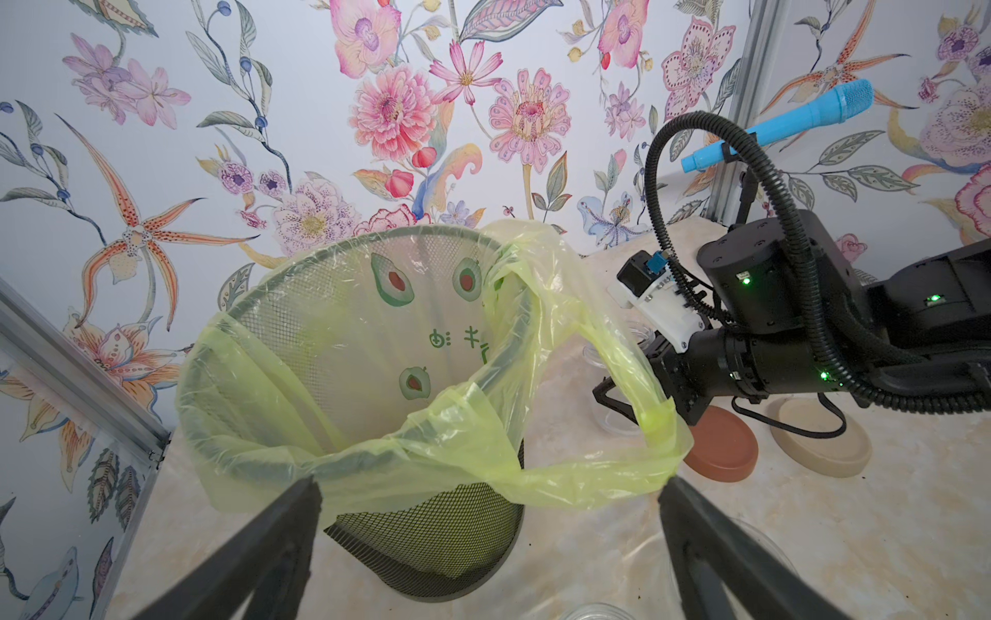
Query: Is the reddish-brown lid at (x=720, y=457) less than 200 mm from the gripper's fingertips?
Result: no
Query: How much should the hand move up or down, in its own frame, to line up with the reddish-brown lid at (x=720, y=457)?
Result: down by 225 mm
